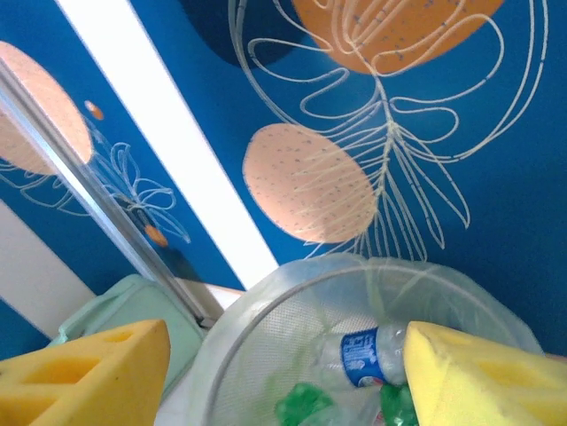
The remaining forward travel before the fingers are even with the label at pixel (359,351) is 18.3 centimetres.
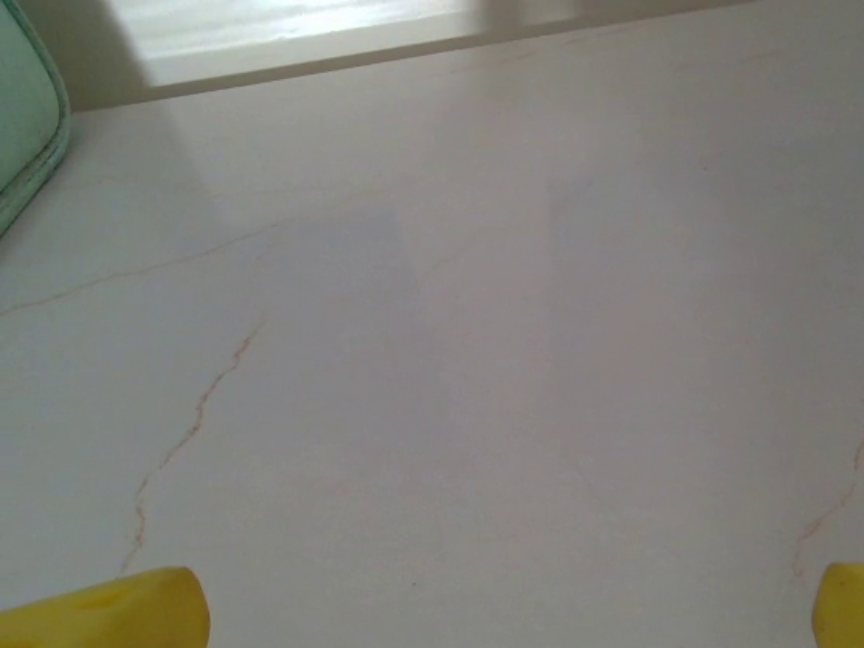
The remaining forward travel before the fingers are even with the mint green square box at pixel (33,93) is 26.5 centimetres.
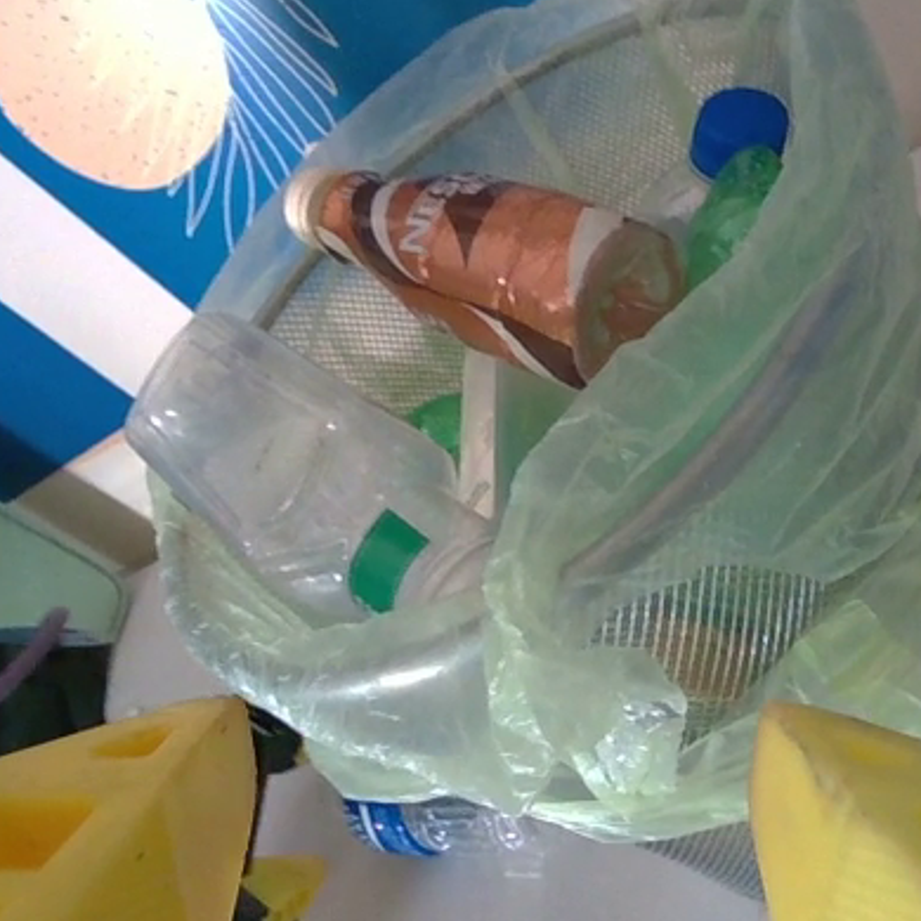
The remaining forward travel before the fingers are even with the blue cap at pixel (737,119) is 23.8 centimetres.
